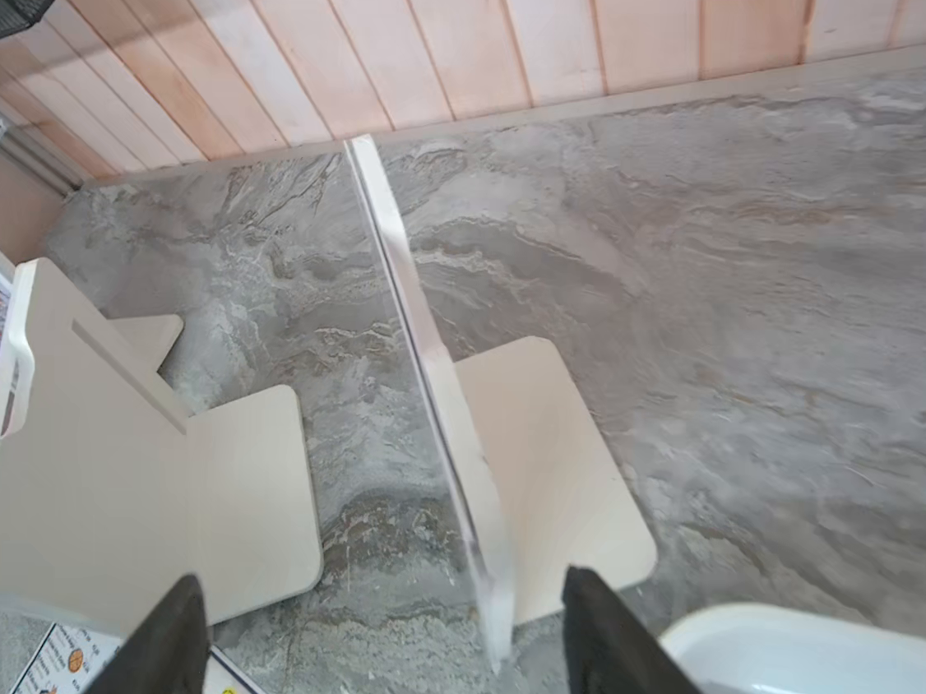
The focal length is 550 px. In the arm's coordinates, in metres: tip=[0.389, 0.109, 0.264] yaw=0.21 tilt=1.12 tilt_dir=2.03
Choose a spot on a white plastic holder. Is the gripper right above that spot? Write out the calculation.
White plastic holder: pixel (123, 490)
Going straight down, the gripper lands at: (622, 669)
Gap right in the image ~ -0.251 m
Gap up in the image ~ 0.081 m
Image right, in the arm's axes = (cos(yaw), sin(yaw)) = (cos(0.21), sin(0.21)) = (0.978, 0.208)
Image up, in the arm's axes = (-sin(yaw), cos(yaw)) = (-0.208, 0.978)
Move = gap right * image right + gap up * image up = -0.251 * (0.978, 0.208) + 0.081 * (-0.208, 0.978) = (-0.262, 0.027) m
New position = tip + move = (0.389, 0.109) + (-0.262, 0.027) = (0.127, 0.136) m
Length of the move = sqrt((-0.262)**2 + 0.027**2) = 0.263 m
Lined up (within 0.02 m)? 0.263 >= 0.02, so no
